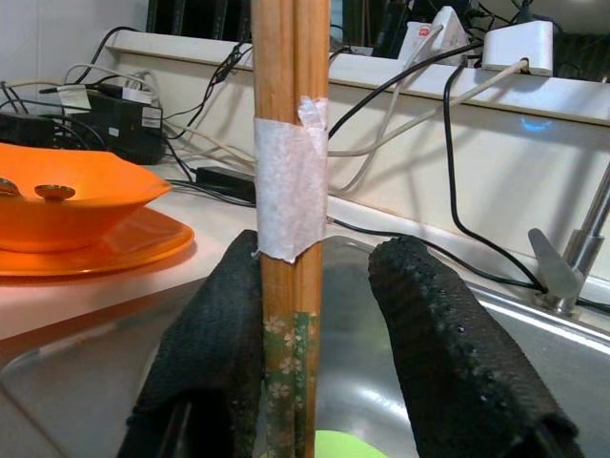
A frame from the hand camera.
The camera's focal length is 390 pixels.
Estimate depth: point (447, 365). A rough figure will do.
64 mm.
Estimate depth: the chopsticks located at (287, 316). A rough figure will do.
76 mm.
Estimate depth: point (521, 203). A rough figure will do.
457 mm.
Estimate depth: point (141, 339). A rough figure will do.
225 mm.
Estimate depth: point (377, 48). A rough figure will do.
562 mm.
